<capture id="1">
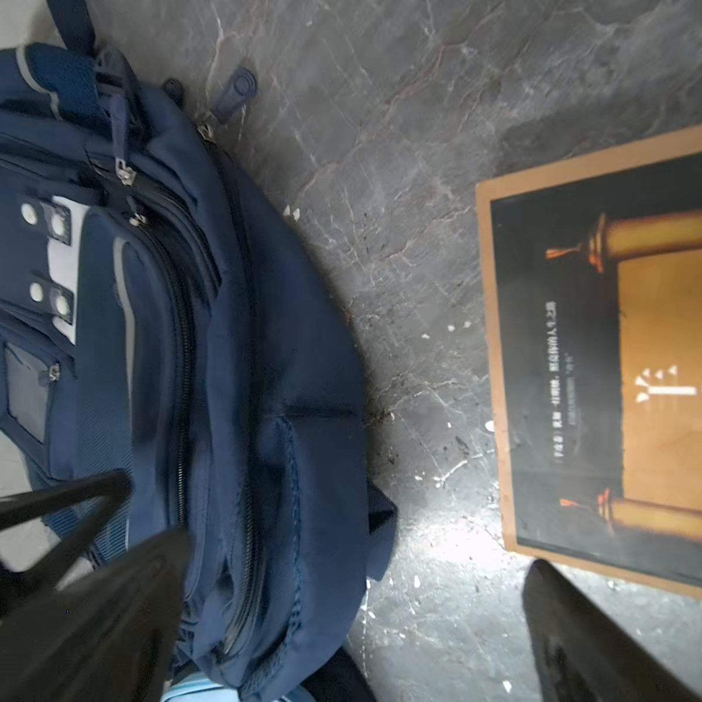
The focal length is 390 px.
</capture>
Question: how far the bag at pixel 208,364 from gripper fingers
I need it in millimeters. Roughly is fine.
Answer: The distance separating the bag at pixel 208,364 from the fingertips is 121 mm.

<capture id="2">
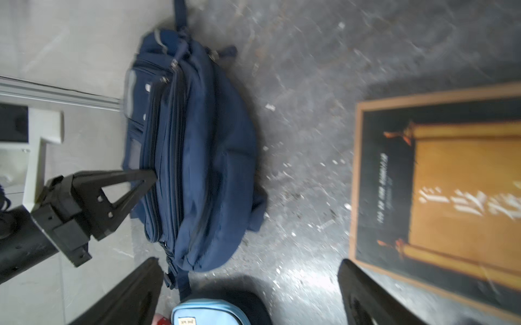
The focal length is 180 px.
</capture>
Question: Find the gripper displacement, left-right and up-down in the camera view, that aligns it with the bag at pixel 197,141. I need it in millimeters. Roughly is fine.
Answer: In its own frame, the gripper should go toward the bag at pixel 197,141 by 63 mm to the left and 7 mm up.

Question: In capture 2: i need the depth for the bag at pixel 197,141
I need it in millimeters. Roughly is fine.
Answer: The distance between the lens and the bag at pixel 197,141 is 226 mm.

